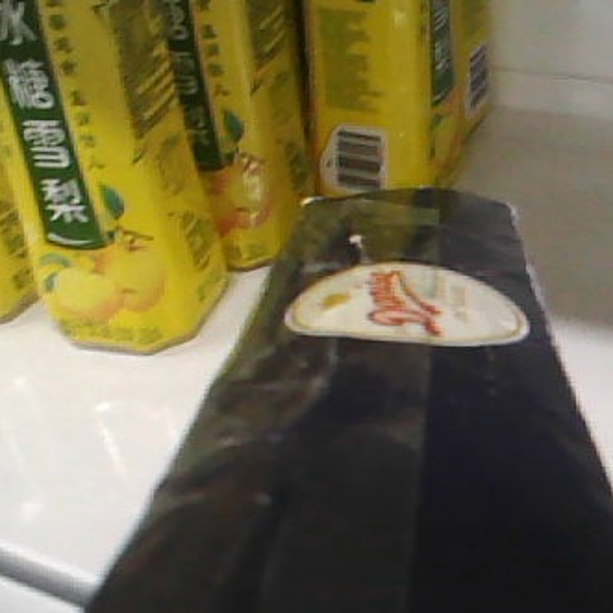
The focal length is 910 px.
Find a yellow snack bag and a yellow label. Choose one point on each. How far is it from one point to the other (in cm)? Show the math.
Yellow snack bag: pixel (76, 75), depth ≈ 27.8 cm
Yellow label: pixel (380, 54), depth ≈ 36.5 cm
Gap in the image plane ≈ 9.9 cm
Depth gap = 36.5 - 27.8 = 8.7 cm
Straight-line distance = √(gap in the image plane² + depth gap²) = √(9.9² + 8.7²) = 13.2 cm
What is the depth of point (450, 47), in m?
0.397
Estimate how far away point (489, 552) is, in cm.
7.2
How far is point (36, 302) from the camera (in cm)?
37.5
